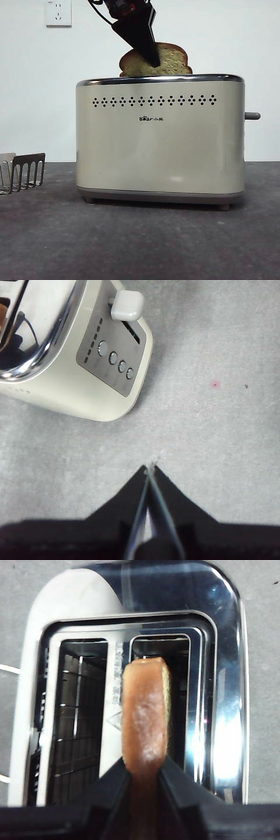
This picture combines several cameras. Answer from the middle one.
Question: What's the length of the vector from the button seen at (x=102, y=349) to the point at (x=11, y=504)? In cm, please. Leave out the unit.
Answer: 30

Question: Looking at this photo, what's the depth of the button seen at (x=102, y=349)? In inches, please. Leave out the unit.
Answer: 10

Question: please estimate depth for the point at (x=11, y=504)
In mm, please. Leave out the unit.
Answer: 413

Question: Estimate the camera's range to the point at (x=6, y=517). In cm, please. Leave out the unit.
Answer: 41

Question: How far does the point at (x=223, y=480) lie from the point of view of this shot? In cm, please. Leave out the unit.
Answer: 31

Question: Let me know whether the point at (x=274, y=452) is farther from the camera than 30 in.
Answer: Nope

